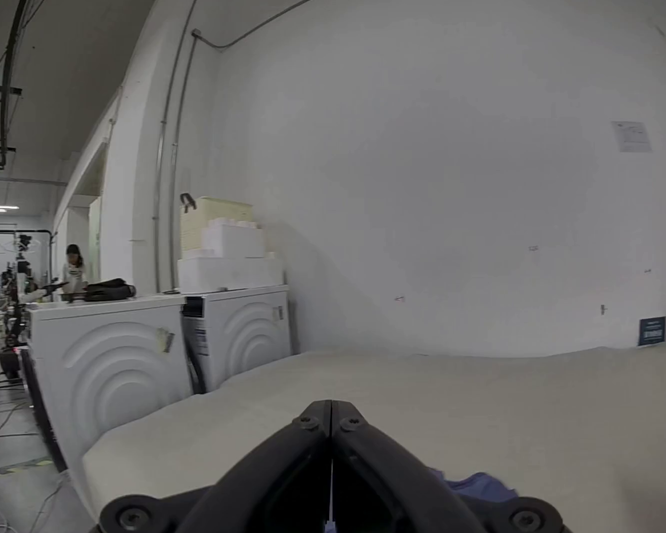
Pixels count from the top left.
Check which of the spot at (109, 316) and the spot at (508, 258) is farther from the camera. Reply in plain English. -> The spot at (508, 258), by depth.
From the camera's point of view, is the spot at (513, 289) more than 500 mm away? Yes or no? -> yes
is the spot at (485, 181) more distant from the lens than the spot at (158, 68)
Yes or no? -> no
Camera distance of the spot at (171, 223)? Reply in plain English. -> That's 1779 mm.
